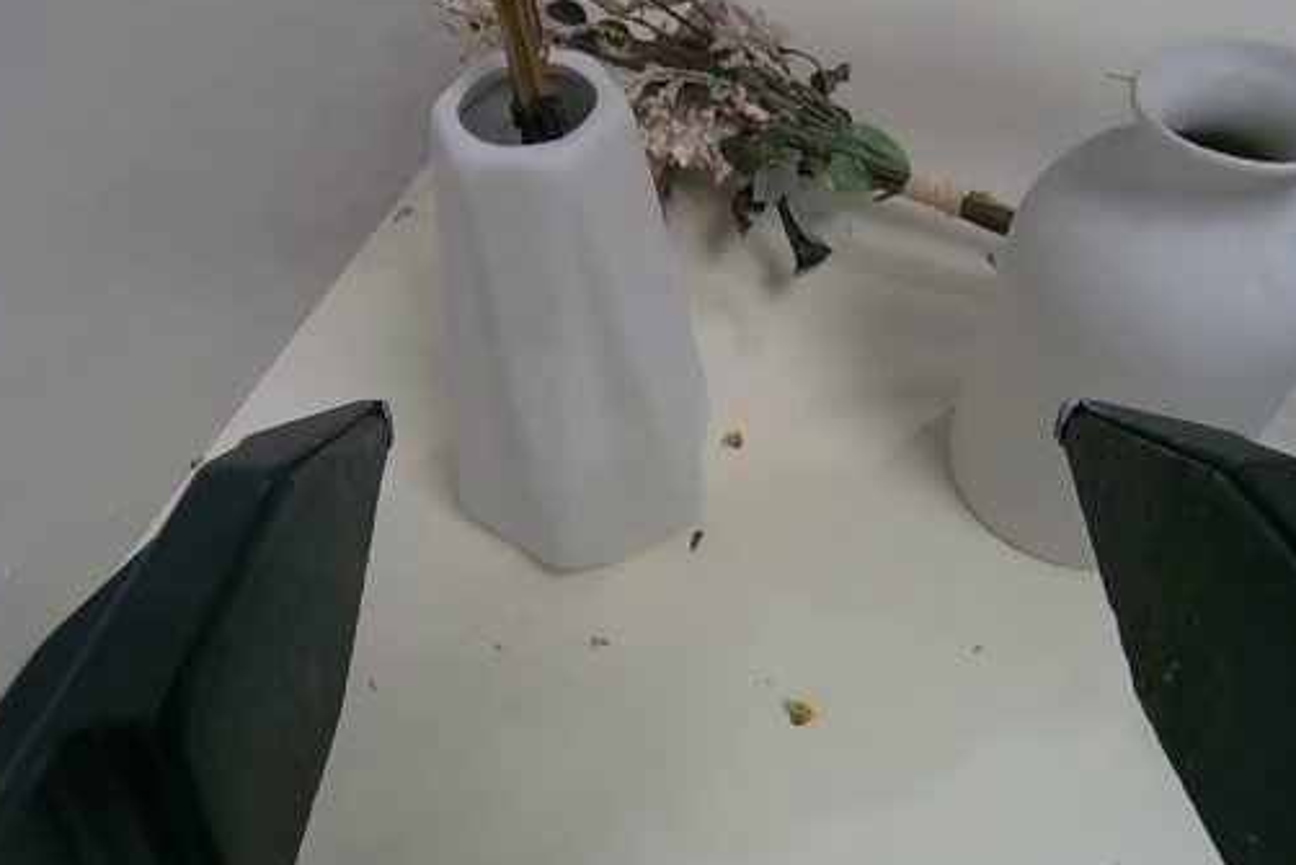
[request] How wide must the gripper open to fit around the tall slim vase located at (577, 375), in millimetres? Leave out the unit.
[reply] 55
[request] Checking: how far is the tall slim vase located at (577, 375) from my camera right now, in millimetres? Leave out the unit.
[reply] 230
